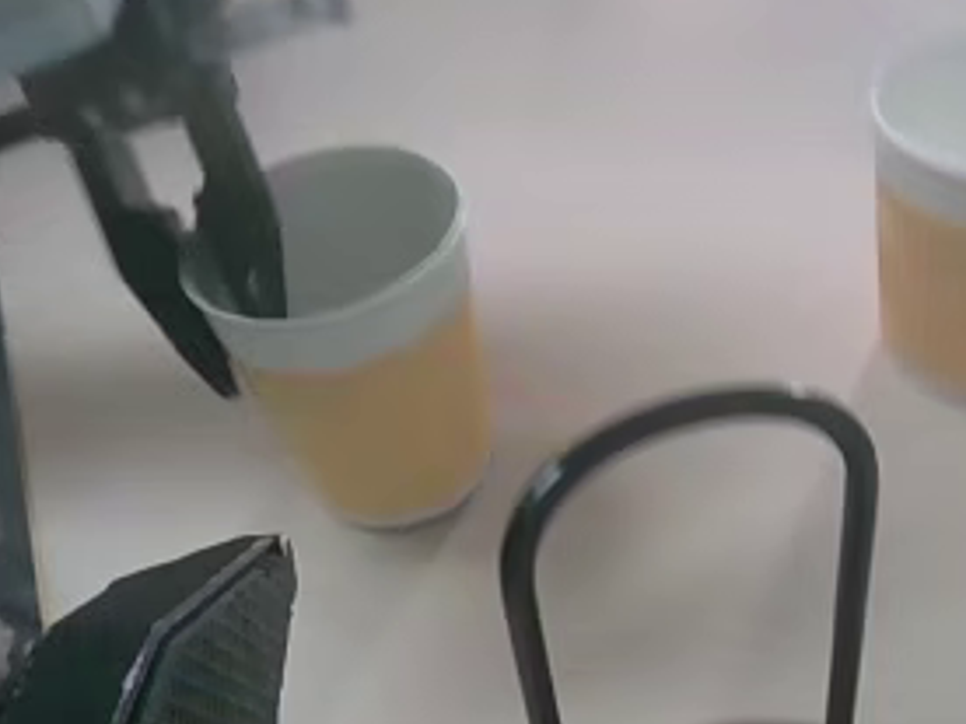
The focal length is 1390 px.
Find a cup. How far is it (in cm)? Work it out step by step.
Location: (369, 379)
Edges: (314, 155), (362, 526)
Apparent span = √((362 - 314)² + (526 - 155)²) = 374 px
Actual span ≈ 9.9 cm
Distance = focal length × actual span / apparent span = 1390 × 9.9 / 374 = 36.8 cm
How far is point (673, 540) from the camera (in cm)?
36.8
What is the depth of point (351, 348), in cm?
32.7
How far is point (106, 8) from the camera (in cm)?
28.1
